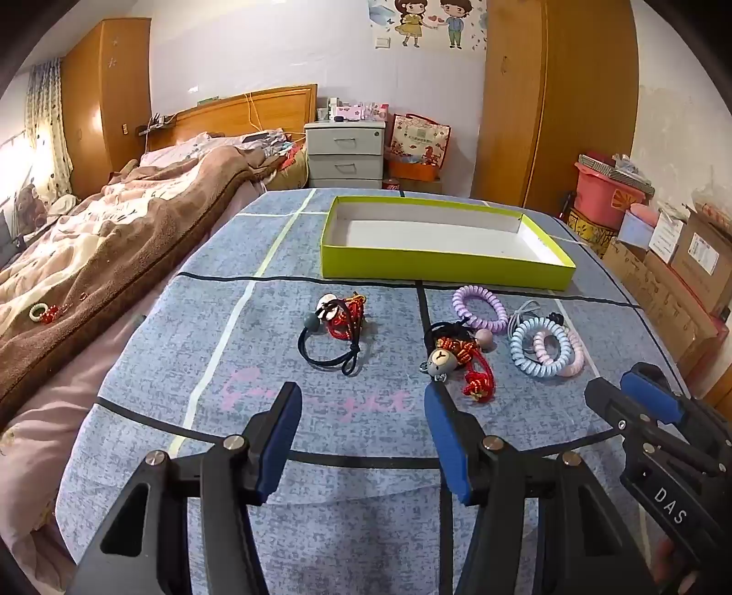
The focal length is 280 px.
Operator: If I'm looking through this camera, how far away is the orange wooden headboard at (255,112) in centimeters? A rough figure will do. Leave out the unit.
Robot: 137
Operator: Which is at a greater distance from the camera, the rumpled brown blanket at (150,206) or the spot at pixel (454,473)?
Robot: rumpled brown blanket at (150,206)
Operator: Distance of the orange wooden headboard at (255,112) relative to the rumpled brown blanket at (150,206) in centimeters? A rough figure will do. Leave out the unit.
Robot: 123
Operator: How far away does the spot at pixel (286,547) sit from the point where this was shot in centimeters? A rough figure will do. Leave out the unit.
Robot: 10
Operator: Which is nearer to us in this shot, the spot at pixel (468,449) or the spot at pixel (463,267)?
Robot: spot at pixel (468,449)
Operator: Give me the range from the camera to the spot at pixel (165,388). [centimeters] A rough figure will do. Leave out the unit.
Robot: 16
